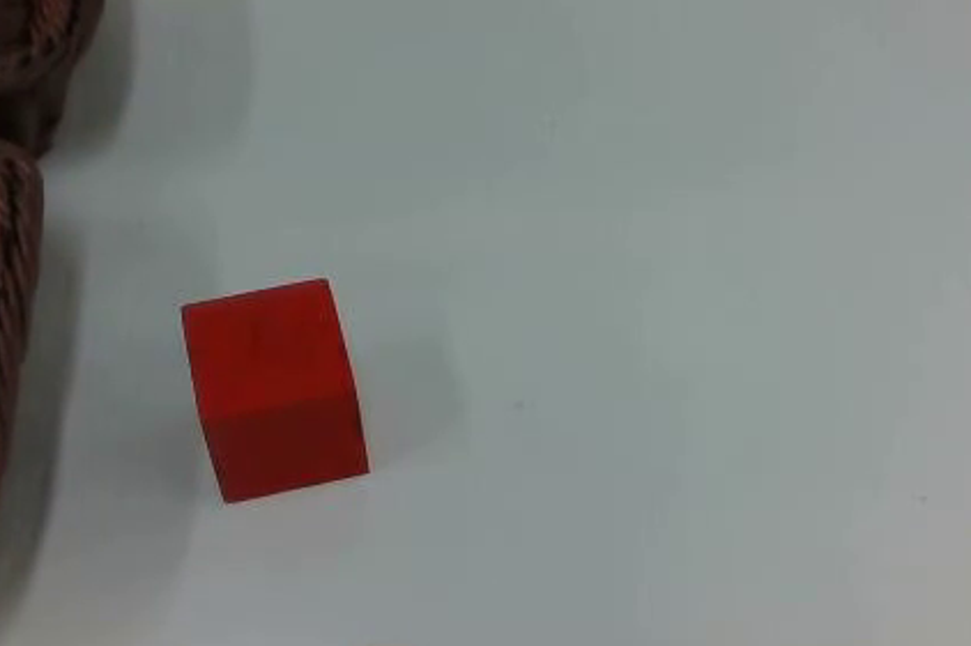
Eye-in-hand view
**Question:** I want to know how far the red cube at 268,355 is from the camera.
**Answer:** 44.1 centimeters

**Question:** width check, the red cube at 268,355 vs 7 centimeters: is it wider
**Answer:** no

